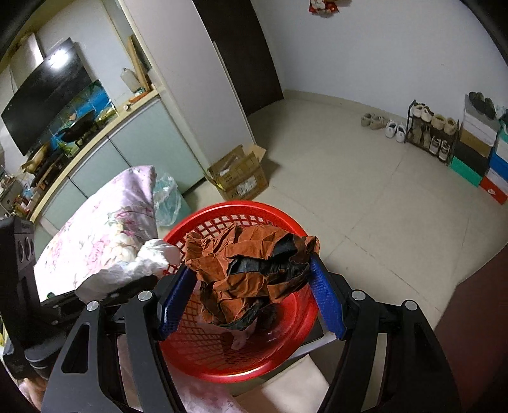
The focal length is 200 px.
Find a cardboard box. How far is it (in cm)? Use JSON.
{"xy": [237, 175], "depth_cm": 102.0}
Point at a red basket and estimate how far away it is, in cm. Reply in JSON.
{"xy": [203, 356], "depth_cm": 16.8}
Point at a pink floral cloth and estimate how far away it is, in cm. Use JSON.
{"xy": [108, 230], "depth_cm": 27.5}
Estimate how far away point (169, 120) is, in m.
1.025
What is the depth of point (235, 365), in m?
0.154
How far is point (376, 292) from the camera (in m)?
0.633
